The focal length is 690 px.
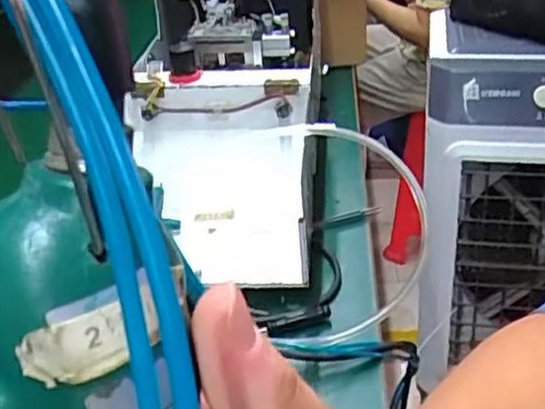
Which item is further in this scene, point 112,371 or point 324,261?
point 324,261

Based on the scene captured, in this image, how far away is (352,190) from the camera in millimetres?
818

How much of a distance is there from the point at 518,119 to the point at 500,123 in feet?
0.072

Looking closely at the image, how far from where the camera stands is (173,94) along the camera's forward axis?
768mm

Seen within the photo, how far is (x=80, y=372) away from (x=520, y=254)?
837 mm

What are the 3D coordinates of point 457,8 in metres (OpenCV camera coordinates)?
(0.246, -0.261, 0.893)

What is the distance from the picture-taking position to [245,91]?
0.760 metres

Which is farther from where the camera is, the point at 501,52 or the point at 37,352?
the point at 501,52

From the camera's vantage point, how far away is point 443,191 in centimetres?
85.2

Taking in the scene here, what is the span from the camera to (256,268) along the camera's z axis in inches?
32.22

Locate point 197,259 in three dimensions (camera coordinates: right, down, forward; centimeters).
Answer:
(-8.4, 6.2, 78.8)

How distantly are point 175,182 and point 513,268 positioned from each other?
0.466 m

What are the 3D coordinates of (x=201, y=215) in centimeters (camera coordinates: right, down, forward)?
(-7.8, 1.2, 76.8)

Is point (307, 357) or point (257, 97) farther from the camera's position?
point (257, 97)

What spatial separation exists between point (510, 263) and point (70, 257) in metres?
0.846

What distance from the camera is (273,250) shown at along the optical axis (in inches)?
31.77

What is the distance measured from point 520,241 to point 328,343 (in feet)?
1.323

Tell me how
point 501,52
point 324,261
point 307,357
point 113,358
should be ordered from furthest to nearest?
point 501,52 > point 324,261 > point 307,357 > point 113,358

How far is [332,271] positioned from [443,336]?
329 millimetres

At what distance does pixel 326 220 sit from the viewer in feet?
2.551

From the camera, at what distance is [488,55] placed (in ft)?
2.660

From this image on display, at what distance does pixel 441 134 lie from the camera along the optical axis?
821 millimetres

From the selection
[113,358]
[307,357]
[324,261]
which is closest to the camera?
[113,358]
